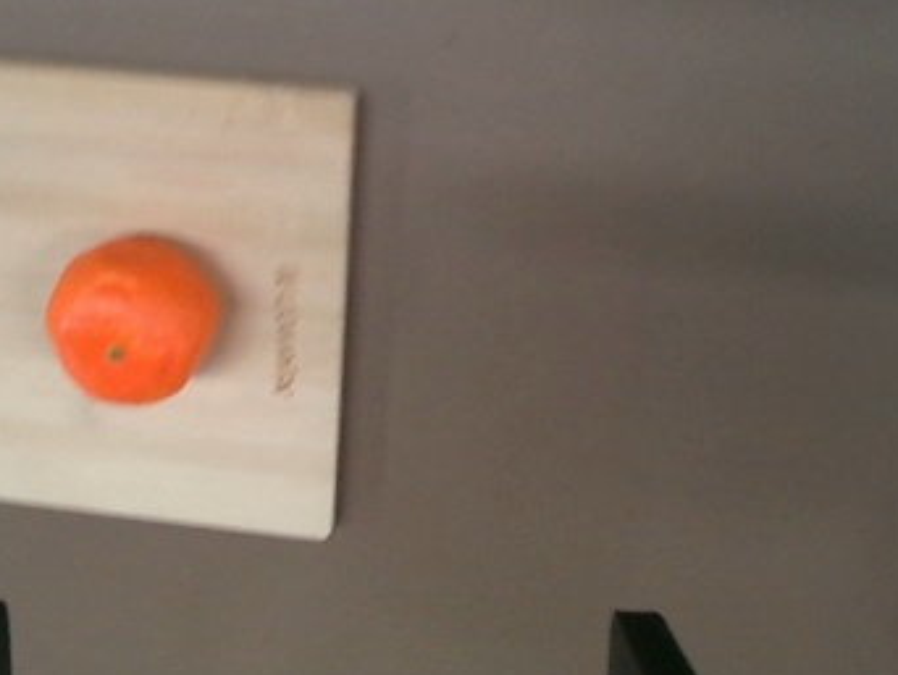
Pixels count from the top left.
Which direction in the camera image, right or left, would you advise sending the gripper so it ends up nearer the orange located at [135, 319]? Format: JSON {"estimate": "left"}
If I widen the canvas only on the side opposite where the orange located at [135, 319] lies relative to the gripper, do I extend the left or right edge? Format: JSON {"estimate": "right"}
